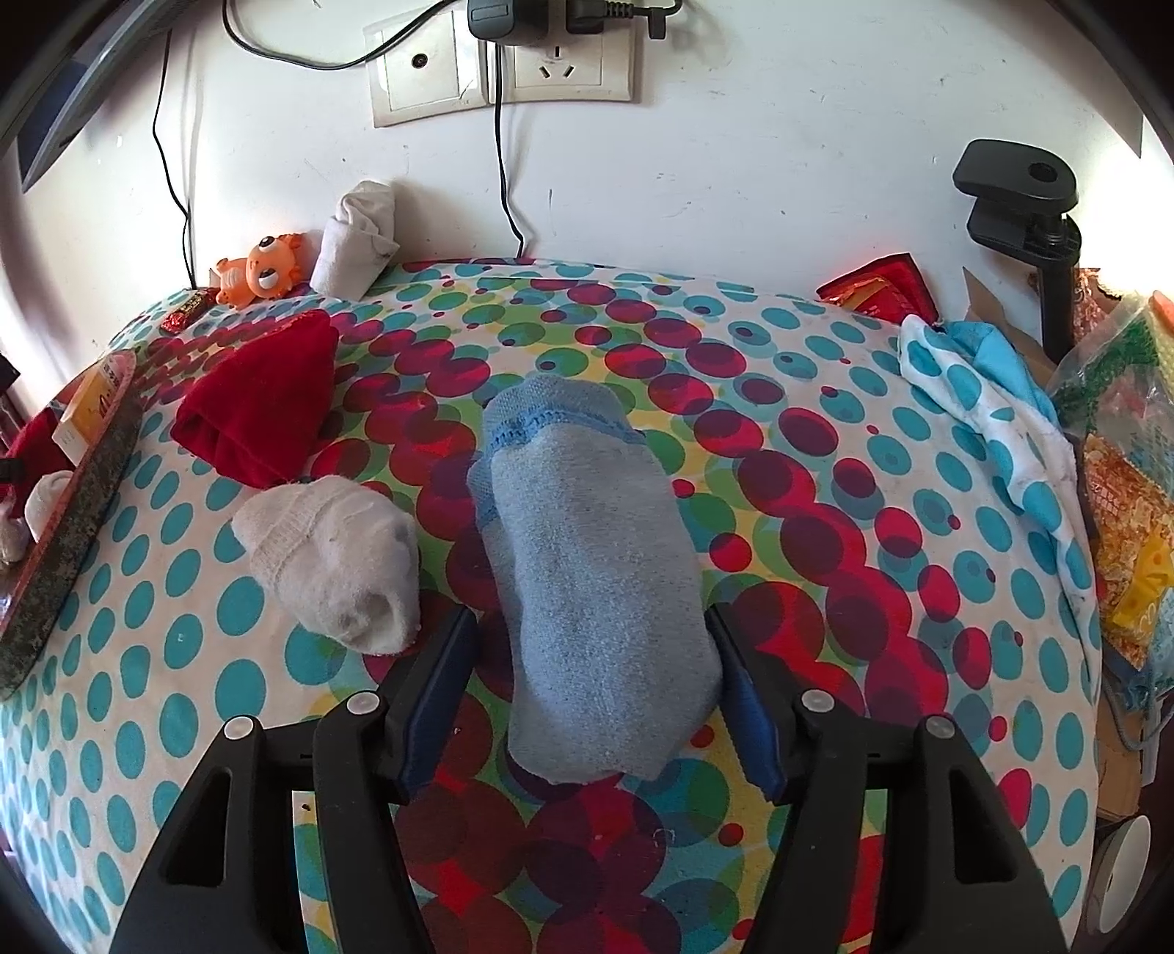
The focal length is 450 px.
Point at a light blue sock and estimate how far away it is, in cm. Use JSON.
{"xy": [593, 587], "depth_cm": 8.9}
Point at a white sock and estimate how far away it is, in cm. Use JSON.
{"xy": [337, 564], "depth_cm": 10.0}
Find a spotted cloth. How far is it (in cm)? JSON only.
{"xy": [807, 439], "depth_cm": 17.2}
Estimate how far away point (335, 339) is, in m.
0.178
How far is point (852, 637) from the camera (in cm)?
11.9
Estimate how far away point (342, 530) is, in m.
0.106
